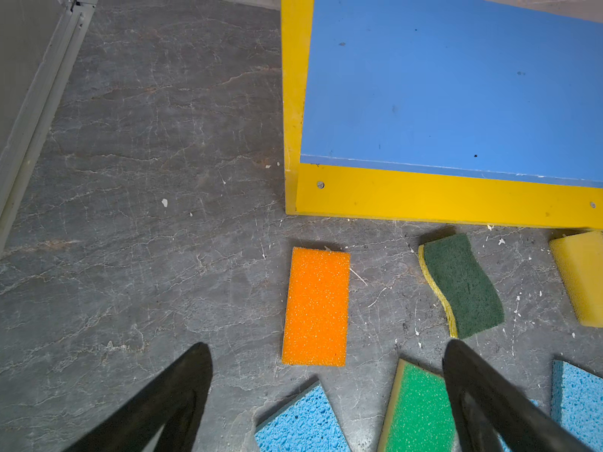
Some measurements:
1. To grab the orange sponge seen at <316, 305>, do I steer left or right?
Left.
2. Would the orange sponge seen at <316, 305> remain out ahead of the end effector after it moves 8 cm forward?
Yes.
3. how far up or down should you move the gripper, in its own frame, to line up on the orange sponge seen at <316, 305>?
12.1 cm down.
